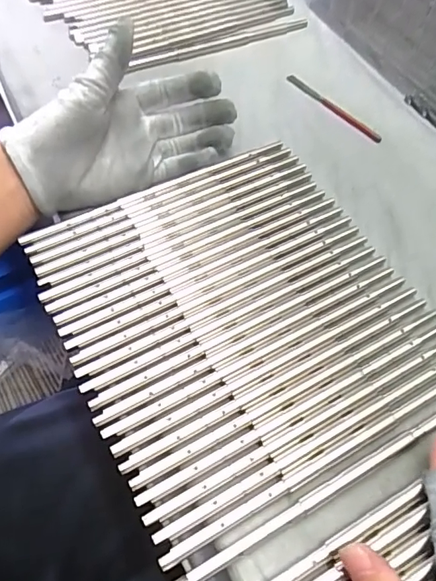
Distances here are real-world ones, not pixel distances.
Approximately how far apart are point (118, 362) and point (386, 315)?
0.170 meters

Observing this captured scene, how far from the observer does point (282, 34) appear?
1.588 feet

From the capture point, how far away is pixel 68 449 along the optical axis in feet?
1.044

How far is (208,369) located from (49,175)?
0.167 meters

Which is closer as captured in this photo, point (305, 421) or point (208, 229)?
point (305, 421)

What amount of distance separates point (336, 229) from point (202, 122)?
12.9 cm

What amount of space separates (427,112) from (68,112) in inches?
11.72

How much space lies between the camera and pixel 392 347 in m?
0.291

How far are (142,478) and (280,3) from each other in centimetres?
47.6

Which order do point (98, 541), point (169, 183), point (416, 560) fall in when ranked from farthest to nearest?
1. point (169, 183)
2. point (98, 541)
3. point (416, 560)

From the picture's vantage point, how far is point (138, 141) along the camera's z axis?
345 millimetres

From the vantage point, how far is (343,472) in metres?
0.250

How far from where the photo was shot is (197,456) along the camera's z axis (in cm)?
24.9

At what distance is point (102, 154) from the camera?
0.335m

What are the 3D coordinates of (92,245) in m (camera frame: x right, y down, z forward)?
(-0.085, -0.030, 0.323)

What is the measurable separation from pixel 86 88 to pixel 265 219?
5.74 inches

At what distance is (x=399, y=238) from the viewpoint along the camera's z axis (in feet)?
1.131

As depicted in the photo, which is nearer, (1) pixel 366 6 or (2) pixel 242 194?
(2) pixel 242 194

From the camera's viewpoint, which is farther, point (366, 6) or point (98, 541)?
point (366, 6)

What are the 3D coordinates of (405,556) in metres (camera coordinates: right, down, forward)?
(0.092, 0.130, 0.227)

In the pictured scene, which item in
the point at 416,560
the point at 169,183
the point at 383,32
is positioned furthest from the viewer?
the point at 383,32

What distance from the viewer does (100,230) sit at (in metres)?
0.331

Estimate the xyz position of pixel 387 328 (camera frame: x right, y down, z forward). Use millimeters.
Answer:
(106, 24, 298)
